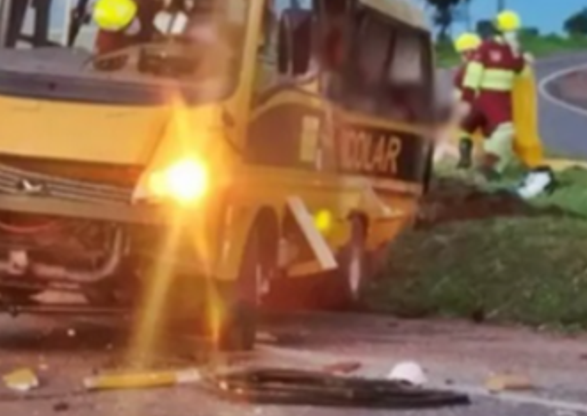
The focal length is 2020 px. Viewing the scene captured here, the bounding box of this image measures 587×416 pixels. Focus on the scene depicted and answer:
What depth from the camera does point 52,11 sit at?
11.6 metres

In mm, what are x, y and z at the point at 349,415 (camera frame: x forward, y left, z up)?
(9448, -261, -967)

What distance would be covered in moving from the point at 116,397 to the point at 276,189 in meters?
2.62

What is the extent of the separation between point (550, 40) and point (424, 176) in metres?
9.05

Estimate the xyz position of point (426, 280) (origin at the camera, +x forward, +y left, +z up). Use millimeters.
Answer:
(15499, -1014, -551)

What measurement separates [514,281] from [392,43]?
2.50 metres

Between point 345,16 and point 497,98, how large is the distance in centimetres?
637

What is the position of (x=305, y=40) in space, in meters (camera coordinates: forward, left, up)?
(12.31, -0.07, 1.02)

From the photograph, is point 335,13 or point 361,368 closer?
point 361,368

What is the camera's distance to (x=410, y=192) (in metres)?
16.8

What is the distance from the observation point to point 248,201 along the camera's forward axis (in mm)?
11740

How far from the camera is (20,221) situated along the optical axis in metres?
11.1

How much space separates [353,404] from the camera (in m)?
9.74

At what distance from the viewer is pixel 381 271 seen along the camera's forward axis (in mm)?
16152

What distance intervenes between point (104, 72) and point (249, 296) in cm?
174

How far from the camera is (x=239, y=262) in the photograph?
11.7 metres

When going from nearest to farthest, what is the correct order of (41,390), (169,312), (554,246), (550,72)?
(41,390)
(169,312)
(554,246)
(550,72)

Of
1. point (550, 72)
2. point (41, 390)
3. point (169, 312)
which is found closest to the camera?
point (41, 390)

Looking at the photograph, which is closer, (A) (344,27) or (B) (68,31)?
(B) (68,31)

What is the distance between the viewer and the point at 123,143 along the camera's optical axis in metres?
10.9

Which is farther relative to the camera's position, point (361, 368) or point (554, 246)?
point (554, 246)

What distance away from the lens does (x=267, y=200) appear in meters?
12.2

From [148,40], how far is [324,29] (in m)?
2.28
